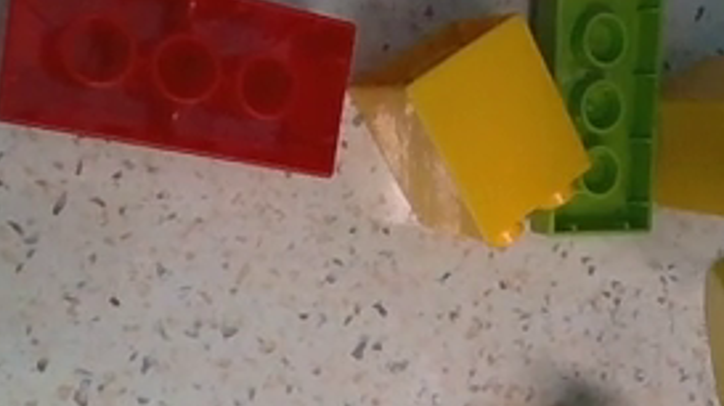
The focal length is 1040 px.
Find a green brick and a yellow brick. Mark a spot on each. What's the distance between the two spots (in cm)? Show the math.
Green brick: at (595, 19), depth ~ 24.9 cm
Yellow brick: at (473, 126), depth ~ 21.5 cm
Difference in the image plane ~ 4.3 cm
Depth difference = 24.9 - 21.5 = 3.4 cm
Distance = sqrt(difference in the image plane**2 + depth difference**2) = sqrt(4.3**2 + 3.4**2) = 5.5 cm
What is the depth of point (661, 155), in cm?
26.5
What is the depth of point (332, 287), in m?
0.240
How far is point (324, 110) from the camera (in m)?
0.209
